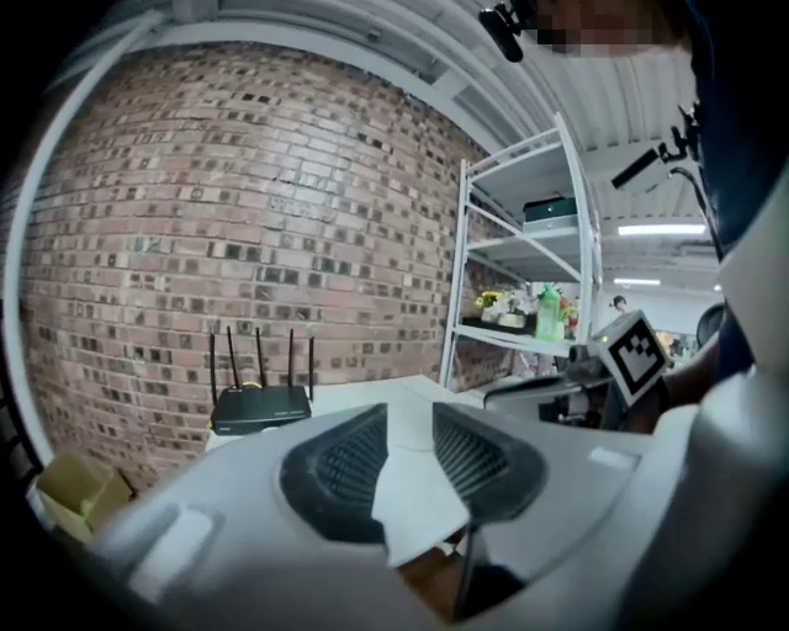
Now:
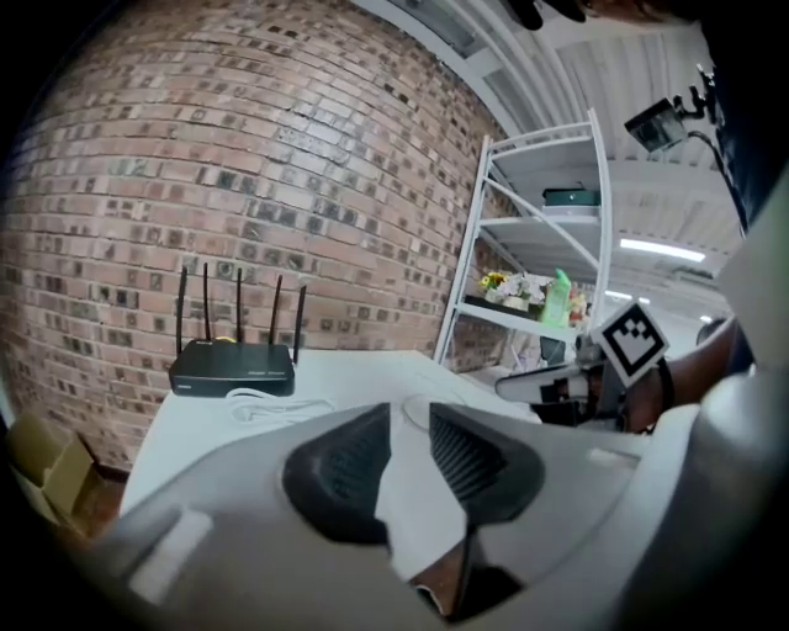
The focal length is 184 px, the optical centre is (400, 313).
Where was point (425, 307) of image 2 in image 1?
[425, 334]
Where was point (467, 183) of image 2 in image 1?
[451, 210]
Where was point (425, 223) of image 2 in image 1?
[415, 259]
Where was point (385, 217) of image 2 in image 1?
[376, 261]
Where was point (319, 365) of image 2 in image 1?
[333, 399]
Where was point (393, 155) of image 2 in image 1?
[376, 203]
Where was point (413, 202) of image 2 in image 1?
[400, 242]
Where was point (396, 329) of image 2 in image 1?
[400, 358]
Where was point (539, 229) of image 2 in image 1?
[523, 246]
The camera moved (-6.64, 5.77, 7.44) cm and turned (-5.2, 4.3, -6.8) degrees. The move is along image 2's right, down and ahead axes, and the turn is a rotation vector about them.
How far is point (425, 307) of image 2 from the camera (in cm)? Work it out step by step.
Same point in image 1: (425, 334)
Lens distortion: small
Without the rotation = (425, 334) rotated by (5.2, -4.3, 6.8) degrees = (409, 319)
Shift in x = 409 - 425 = -16 px
Pixels from centre = 409 - 400 = 9 px
Depth = (focal length * move right - pixels from centre * move ahead) / shift = (184 * (-6.64) - 9 * 7.44) / (-16) = (-1221.76 - 66.96) / (-16) = -1288.72 / (-16) = 80.5 cm
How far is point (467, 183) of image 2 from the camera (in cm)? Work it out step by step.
Same point in image 1: (451, 210)
Lens distortion: too large to triangulate
Depth by eye ~ 78.7 cm
